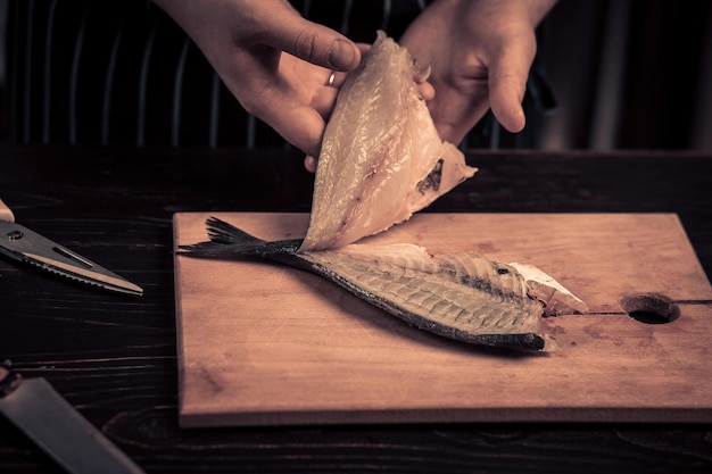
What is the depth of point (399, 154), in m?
0.816
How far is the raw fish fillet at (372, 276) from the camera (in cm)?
73.0
